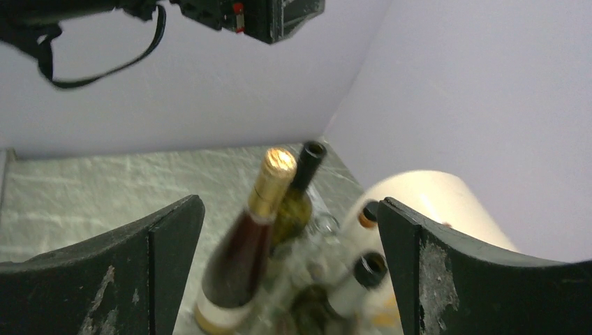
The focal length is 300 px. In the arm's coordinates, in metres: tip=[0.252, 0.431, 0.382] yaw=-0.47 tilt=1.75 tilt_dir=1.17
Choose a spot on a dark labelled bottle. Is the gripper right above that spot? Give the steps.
Dark labelled bottle: pixel (294, 212)
Going straight down, the gripper lands: below the picture
Offset right in the picture ≈ 0.056 m
Offset up in the picture ≈ 0.157 m
Picture right, in the arm's axes = (cos(yaw), sin(yaw)) = (cos(-0.47), sin(-0.47)) = (0.892, -0.453)
Picture up, in the arm's axes = (-sin(yaw), cos(yaw)) = (0.453, 0.892)
Move = offset right · picture right + offset up · picture up = 0.056 · (0.892, -0.453) + 0.157 · (0.453, 0.892) = (0.121, 0.115) m
Target = tip + move = (0.252, 0.431) + (0.121, 0.115) = (0.373, 0.546) m
Distance to move = √(0.121² + 0.115²) = 0.167 m
Lined up (within 0.02 m)? 0.167 ≥ 0.02, so no
